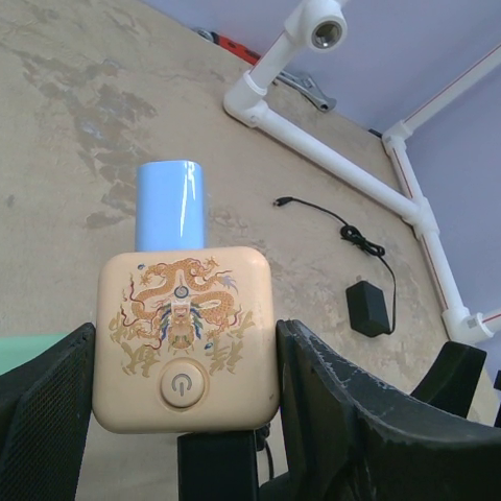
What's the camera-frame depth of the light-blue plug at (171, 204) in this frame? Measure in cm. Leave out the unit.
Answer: 16.4
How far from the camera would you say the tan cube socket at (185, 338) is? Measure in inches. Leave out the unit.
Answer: 5.3
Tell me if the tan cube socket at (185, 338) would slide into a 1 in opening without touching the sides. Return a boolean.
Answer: false
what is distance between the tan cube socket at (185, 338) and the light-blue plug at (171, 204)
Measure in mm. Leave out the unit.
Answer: 53
